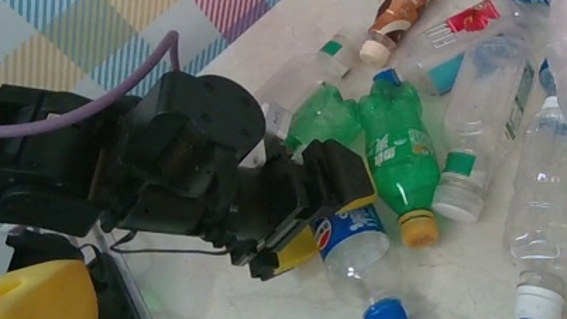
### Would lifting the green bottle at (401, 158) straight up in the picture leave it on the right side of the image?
Yes

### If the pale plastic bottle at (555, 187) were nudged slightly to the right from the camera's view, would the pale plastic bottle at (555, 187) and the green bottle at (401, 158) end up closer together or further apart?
Further apart

